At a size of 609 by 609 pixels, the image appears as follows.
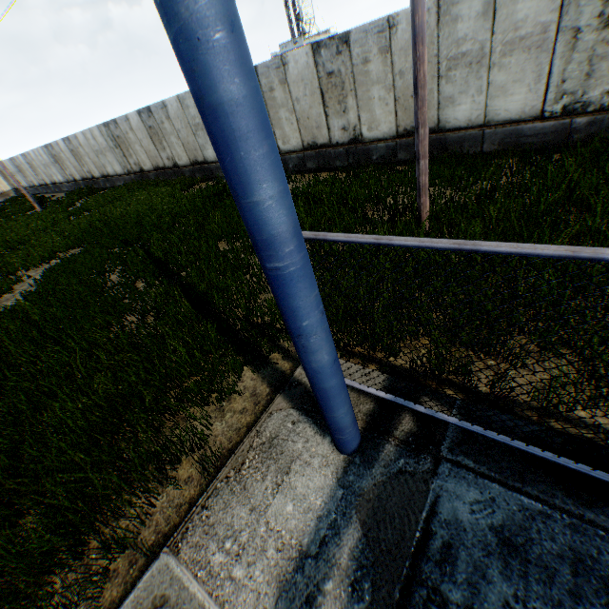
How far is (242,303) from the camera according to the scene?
247 inches

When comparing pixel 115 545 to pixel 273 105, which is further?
pixel 273 105

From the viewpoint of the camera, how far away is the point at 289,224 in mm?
1661

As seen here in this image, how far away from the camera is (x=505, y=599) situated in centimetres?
215

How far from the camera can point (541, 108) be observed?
742 cm

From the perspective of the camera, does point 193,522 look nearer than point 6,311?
Yes

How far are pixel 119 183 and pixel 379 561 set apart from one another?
25490 mm

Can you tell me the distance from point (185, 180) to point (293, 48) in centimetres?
7777

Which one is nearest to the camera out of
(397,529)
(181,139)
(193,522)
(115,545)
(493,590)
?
(493,590)

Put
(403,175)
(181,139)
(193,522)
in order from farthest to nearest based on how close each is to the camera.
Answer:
(181,139) → (403,175) → (193,522)

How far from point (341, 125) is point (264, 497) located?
1096cm

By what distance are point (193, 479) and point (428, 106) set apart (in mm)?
10403

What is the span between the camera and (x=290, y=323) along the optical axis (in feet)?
6.77

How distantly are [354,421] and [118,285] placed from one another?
8.07 metres

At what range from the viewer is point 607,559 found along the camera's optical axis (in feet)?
7.11

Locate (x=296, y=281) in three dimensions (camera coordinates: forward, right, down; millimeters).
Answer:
(1845, -49, -141)

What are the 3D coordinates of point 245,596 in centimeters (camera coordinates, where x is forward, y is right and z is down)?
(253, -49, 243)

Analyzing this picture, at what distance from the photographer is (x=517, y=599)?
214cm

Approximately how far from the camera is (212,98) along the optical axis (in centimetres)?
127

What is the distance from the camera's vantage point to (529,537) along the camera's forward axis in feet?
7.75

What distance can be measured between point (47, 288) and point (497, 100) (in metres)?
13.8

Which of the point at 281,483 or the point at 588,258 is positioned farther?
the point at 281,483

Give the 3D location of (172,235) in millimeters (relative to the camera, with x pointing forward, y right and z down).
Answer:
(9938, -4301, -2251)
